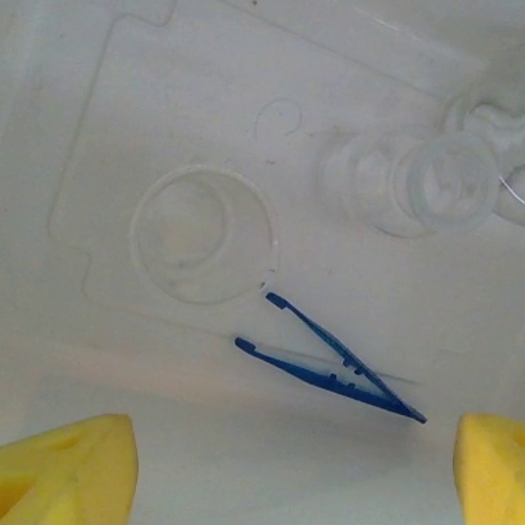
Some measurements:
Left of the end effector or right of it, where's the white plastic tub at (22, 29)? Format: JSON

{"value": "left"}

After a 10 centimetres push forward along its pointing axis, is the end effector still shy of the white plastic tub? Format: JSON

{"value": true}

